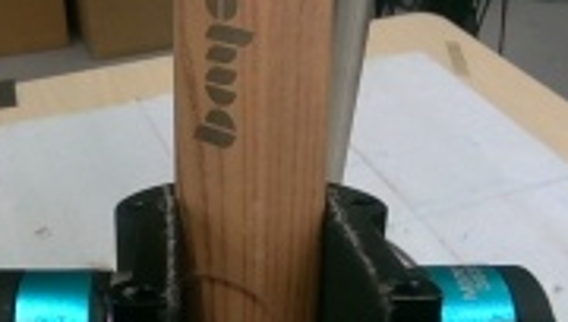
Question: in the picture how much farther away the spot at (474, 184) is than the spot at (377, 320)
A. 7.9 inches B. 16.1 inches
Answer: B

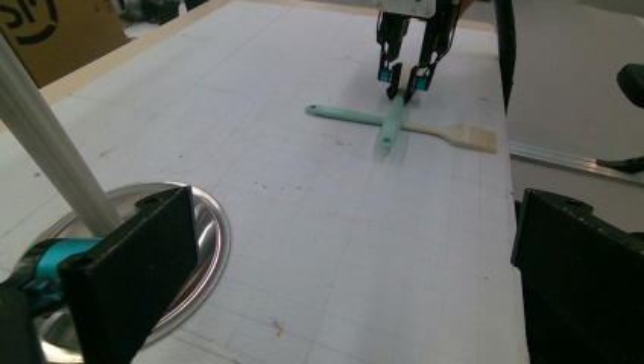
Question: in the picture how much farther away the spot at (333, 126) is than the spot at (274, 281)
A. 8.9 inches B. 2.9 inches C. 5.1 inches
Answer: C

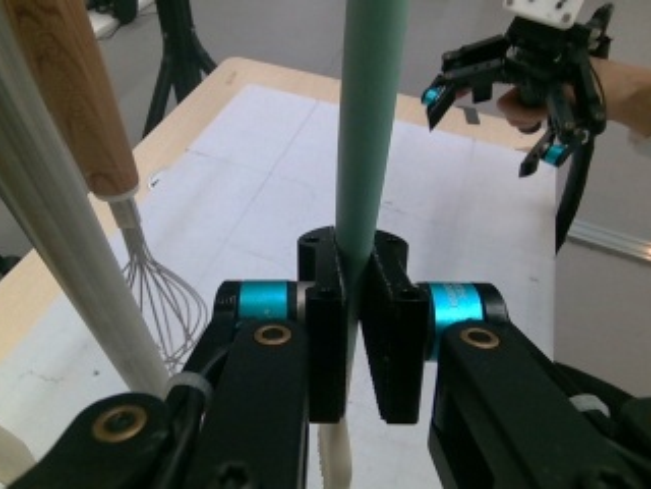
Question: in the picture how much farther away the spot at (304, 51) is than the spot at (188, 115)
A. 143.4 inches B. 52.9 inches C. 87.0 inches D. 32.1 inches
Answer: B

